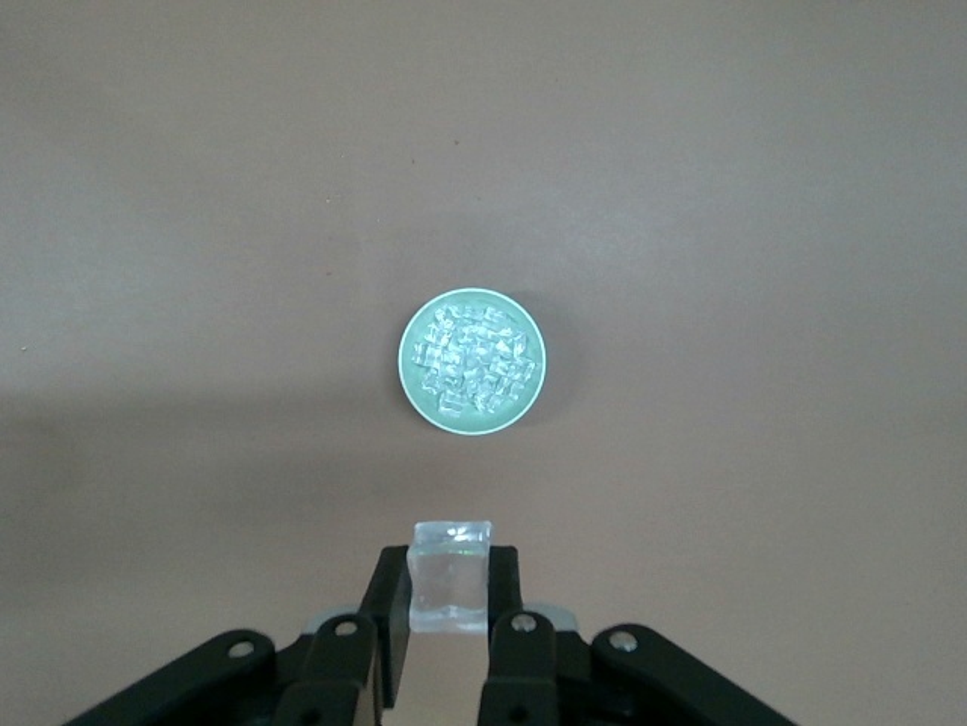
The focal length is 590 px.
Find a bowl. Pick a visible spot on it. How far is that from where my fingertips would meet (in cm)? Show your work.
Where the fingertips would meet: at (448, 578), depth: about 16.4 cm
Bowl: at (472, 430), depth: about 54.9 cm
Ahead = object depth - fingertip depth = 54.9 - 16.4 = 38.5 cm
Right of the fingertips: about -0.3 cm
Down from the fingertips: about 0.1 cm
Straight-line distance = sqrt(ahead^2 + right^2 + down^2) = sqrt(38.5^2 + (-0.3)^2 + 0.1^2) = 38.5 cm
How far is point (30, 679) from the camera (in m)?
0.63
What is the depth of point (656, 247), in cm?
57.1
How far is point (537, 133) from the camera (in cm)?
56.0
